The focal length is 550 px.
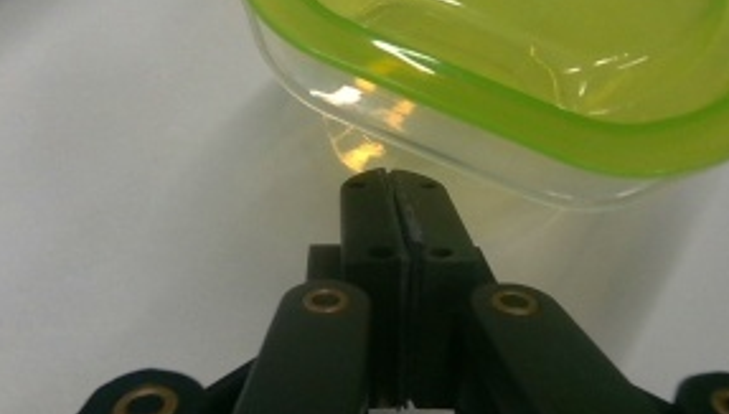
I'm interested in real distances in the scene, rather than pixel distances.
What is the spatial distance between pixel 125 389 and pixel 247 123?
0.291ft

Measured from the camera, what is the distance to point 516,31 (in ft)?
0.52

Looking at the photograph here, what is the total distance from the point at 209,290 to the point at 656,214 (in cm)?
11.4

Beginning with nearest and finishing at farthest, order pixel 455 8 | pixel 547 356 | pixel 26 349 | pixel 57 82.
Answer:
pixel 547 356
pixel 26 349
pixel 57 82
pixel 455 8

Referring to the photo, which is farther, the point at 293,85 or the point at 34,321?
the point at 293,85

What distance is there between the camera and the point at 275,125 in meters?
0.14

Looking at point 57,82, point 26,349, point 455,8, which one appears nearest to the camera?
point 26,349

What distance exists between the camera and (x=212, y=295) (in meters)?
0.12

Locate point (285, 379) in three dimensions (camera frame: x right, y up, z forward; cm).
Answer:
(-0.9, -2.0, 6.2)

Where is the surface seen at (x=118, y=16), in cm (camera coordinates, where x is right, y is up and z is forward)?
(-6.6, 5.1, 14.8)

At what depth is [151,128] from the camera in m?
0.14

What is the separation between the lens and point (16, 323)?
11.1 centimetres

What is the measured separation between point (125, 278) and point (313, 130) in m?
0.06

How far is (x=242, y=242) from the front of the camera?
12.6 centimetres

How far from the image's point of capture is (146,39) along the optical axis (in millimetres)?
146

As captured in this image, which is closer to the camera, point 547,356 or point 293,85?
point 547,356

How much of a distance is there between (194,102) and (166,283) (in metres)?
0.05

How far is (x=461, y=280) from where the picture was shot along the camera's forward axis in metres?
0.08

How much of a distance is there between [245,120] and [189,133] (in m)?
0.01

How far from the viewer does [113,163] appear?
129 millimetres

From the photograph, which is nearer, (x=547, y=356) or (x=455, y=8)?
(x=547, y=356)

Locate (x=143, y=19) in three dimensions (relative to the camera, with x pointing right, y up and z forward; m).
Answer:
(-0.060, 0.051, 0.149)

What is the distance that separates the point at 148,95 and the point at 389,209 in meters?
0.07
